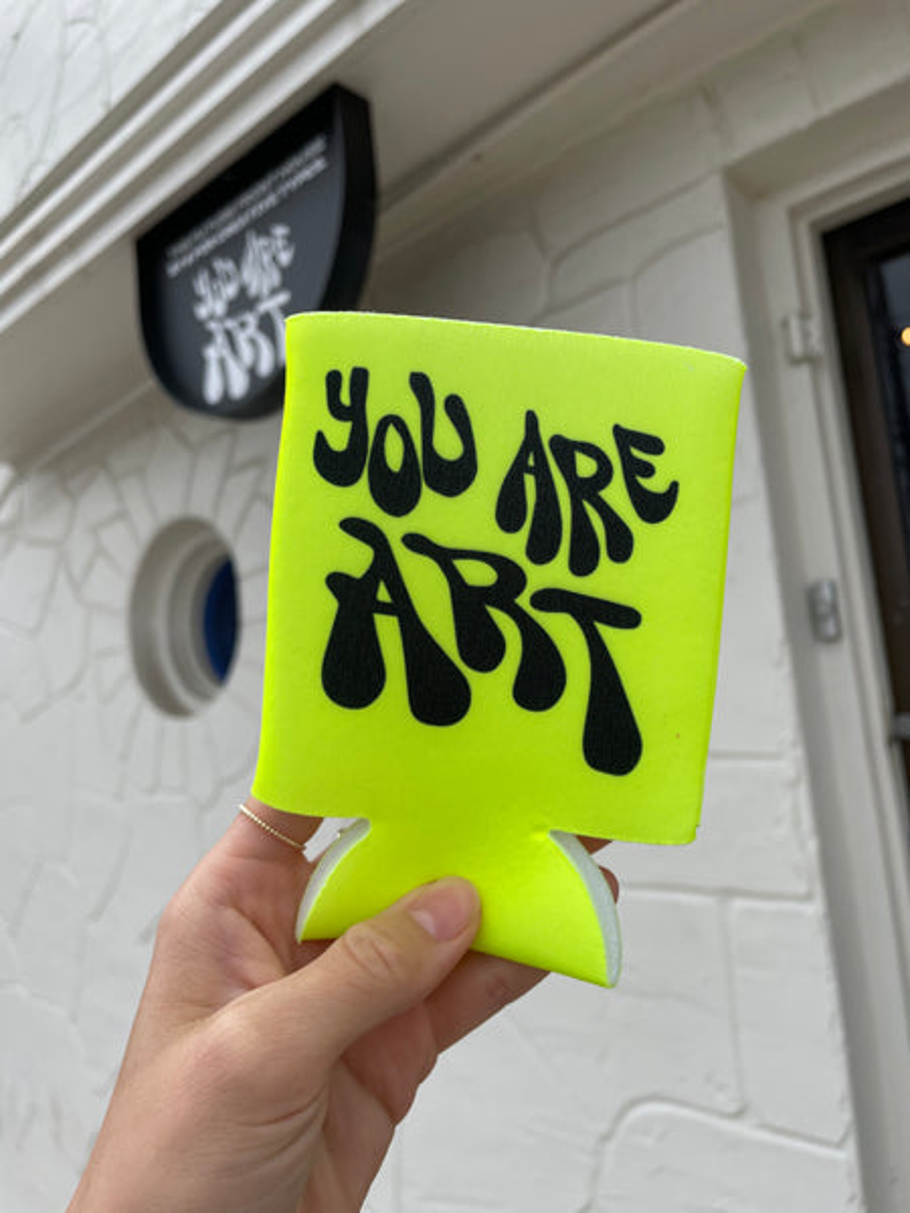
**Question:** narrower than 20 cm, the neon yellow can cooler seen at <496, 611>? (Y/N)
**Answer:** Y

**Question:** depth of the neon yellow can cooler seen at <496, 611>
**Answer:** 233 mm

